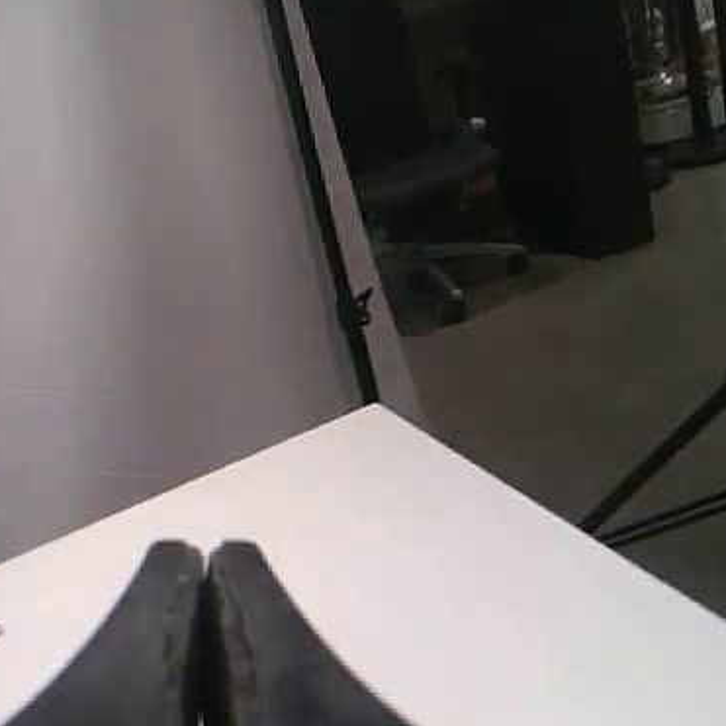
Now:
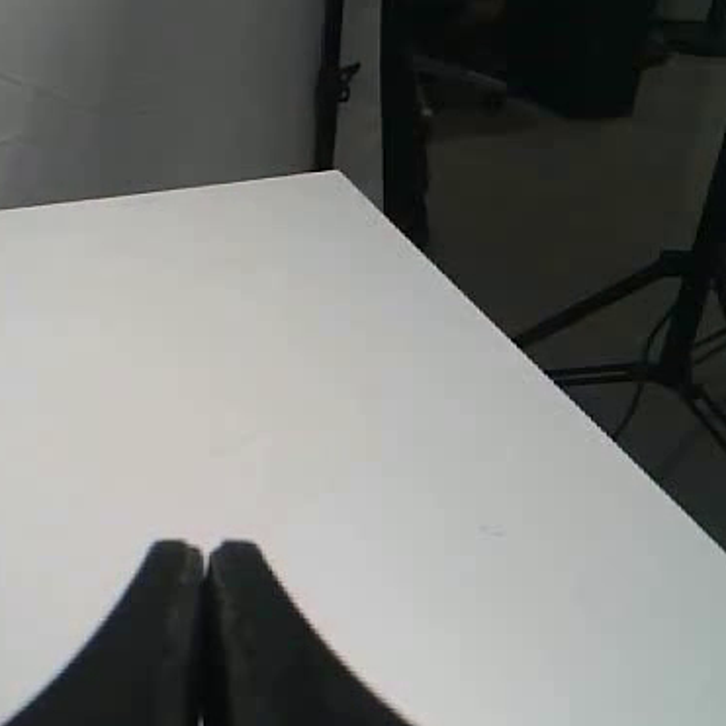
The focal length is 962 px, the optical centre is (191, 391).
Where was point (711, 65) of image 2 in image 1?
[713, 172]
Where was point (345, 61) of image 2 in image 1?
[356, 290]
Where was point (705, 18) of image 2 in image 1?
[691, 133]
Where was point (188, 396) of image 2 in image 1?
hidden
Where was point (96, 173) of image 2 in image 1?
[162, 453]
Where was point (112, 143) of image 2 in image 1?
[169, 423]
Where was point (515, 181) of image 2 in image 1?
[562, 331]
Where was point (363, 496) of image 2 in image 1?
out of view
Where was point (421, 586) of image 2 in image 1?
out of view
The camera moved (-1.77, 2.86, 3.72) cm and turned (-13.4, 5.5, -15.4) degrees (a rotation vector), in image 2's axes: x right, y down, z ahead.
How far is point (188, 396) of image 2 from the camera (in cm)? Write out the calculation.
Same point in image 1: hidden, so can't triangulate
Depth by eye ≈ 45.6 cm
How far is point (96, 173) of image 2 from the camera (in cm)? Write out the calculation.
Same point in image 1: (162, 453)
Lens distortion: small
Without the rotation = (162, 453) rotated by (13.4, -5.5, 15.4) degrees = (84, 206)
Shift in y = 206 − 173 = 33 px
Pixels from centre = 206 − 391 = -185 px
Depth = (focal length × move down − pixels from centre × move ahead) ÷ shift = (962 × 2.86 − (-185) × 3.72) ÷ 33 = (2751.32 − (-688.2)) ÷ 33 = 3439.52 ÷ 33 = 104.2 cm
